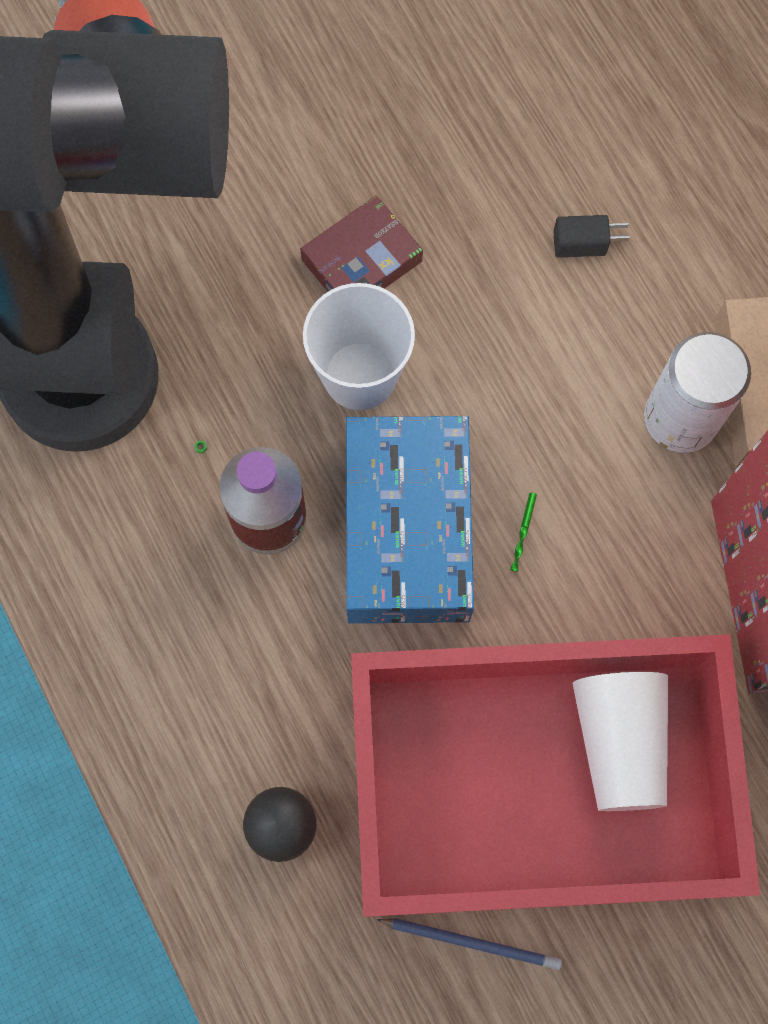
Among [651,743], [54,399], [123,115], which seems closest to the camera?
[123,115]

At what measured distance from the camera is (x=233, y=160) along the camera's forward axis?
1369mm

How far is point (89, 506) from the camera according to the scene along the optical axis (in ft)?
4.201

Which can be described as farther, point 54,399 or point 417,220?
point 417,220

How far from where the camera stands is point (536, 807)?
1.212 meters

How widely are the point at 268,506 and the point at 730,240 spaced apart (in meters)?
0.506

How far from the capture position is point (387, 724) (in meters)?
1.229

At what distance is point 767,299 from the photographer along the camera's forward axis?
1284 mm

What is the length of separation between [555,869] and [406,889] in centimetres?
12.1

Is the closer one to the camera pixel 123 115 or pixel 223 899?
pixel 123 115

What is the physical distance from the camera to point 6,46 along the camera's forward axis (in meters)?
0.893

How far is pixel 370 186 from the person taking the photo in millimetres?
1362

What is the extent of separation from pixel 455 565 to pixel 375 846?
0.233 m

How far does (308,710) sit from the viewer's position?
48.62 inches

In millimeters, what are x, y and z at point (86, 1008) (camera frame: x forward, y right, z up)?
(2032, -406, -677)

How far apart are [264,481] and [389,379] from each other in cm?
14.8

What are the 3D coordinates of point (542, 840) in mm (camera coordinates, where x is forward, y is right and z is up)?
(1205, 128, -266)
